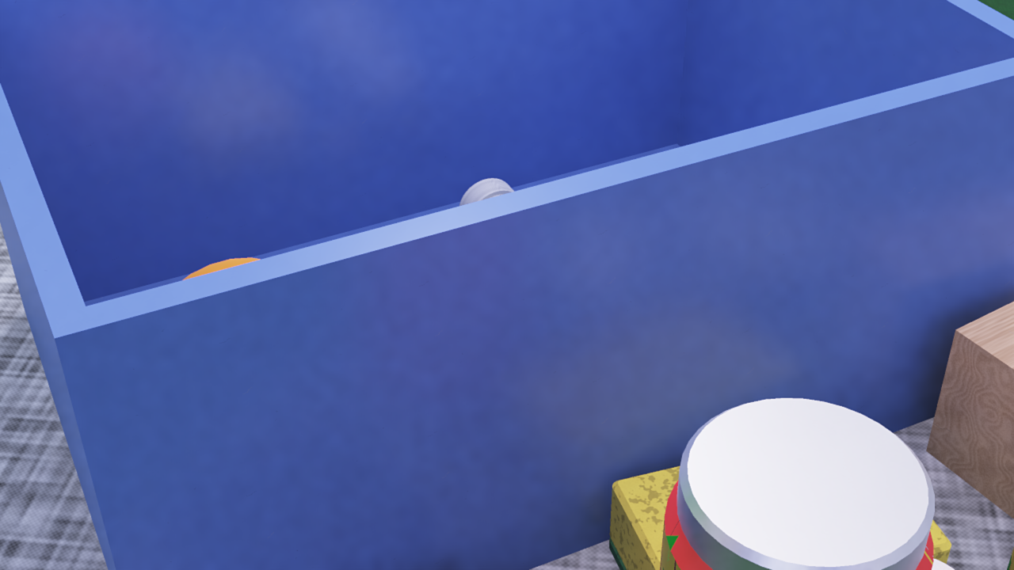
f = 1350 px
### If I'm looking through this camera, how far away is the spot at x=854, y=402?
56.7 cm.

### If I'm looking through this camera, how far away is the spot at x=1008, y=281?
56.8 cm.

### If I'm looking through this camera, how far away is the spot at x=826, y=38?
63.0 cm.

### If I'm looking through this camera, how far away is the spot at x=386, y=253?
41.4 cm.

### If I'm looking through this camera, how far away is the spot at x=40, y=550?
54.1 cm.

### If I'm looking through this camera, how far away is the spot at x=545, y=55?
71.0 cm.

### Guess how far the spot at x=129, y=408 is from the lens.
40.3 cm.

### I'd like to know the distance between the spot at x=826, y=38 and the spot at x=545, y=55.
15.2 cm.

